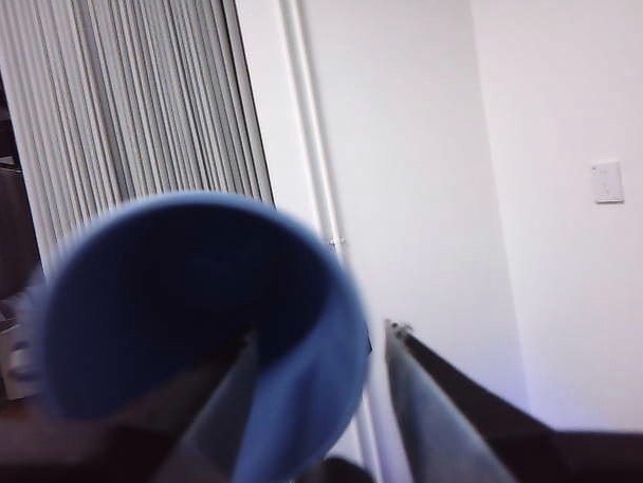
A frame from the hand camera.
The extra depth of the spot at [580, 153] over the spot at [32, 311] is 37.0 inches.
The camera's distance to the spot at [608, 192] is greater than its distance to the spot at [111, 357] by 34.7 inches.
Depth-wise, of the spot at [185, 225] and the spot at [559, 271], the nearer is the spot at [185, 225].
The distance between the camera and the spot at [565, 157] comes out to 42.6 inches.
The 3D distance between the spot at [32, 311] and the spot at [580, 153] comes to 45.4 inches.
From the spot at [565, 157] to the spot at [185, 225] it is 44.3 inches.
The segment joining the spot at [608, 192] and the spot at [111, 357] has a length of 44.0 inches.
